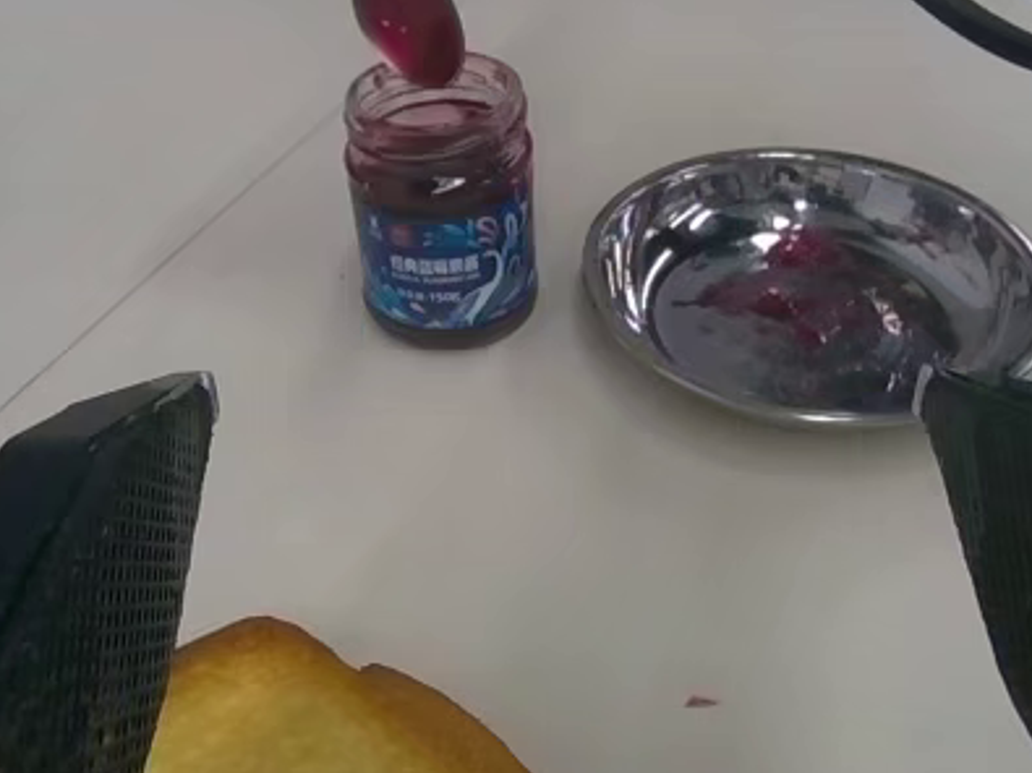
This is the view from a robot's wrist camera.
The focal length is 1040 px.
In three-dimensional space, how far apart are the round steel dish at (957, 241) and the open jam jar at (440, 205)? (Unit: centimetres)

I get 16.7 centimetres.

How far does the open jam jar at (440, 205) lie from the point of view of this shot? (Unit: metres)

Its depth is about 0.289 metres.

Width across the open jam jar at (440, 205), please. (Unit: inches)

It's about 2.1 inches across.

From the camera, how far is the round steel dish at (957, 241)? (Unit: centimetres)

It's about 32.6 centimetres away.

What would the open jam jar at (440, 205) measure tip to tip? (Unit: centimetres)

It comes to about 8.0 centimetres.

